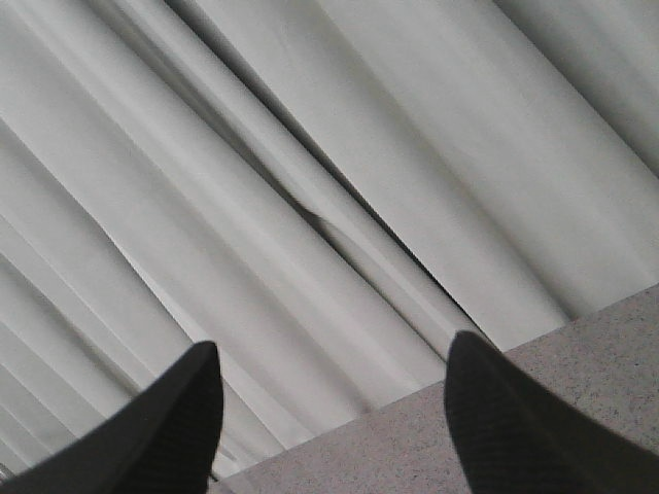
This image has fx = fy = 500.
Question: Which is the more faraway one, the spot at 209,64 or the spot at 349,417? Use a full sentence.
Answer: Measured from the camera, the farther of the spot at 209,64 and the spot at 349,417 is the spot at 349,417.

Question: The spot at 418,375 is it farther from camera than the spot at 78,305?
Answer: Nope

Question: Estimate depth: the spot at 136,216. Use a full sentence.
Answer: The z-distance from the camera to the spot at 136,216 is 767 mm.

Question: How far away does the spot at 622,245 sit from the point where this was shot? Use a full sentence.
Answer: Looking through the camera, the spot at 622,245 is about 547 mm away.

